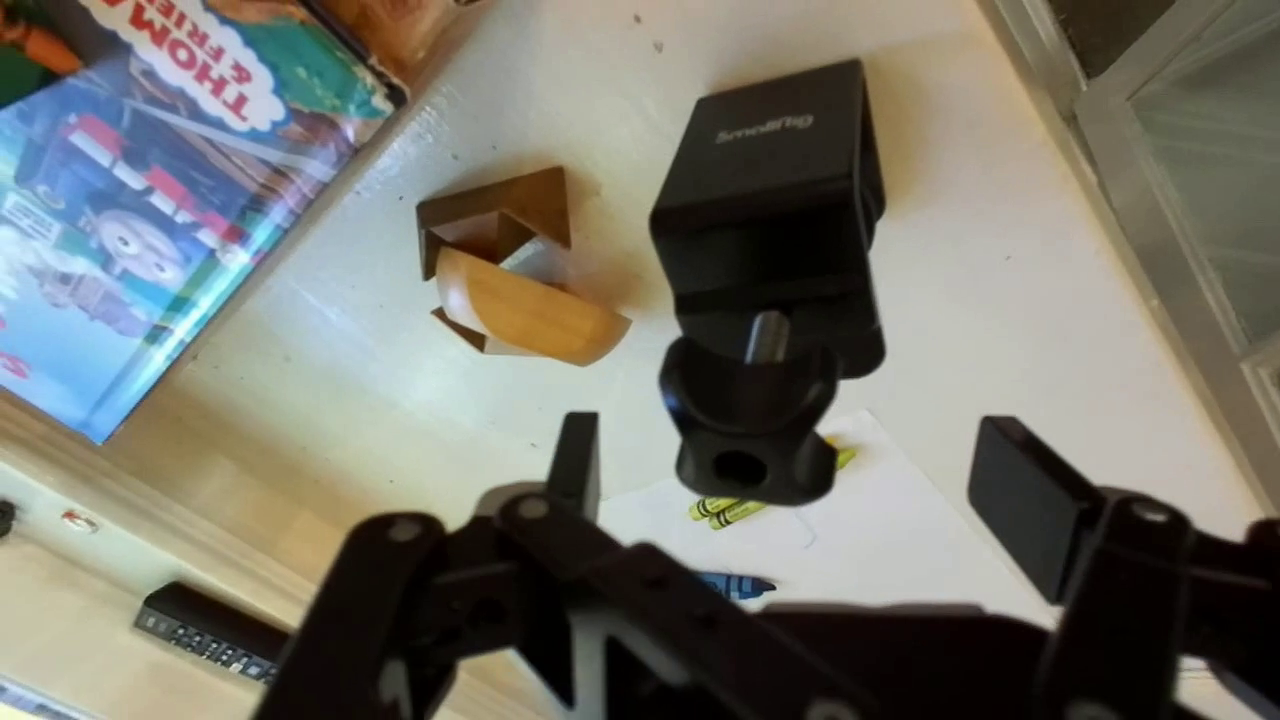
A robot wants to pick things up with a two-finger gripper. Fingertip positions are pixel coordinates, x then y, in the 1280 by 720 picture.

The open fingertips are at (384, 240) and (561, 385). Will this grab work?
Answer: No

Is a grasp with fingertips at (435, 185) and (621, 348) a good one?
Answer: Yes

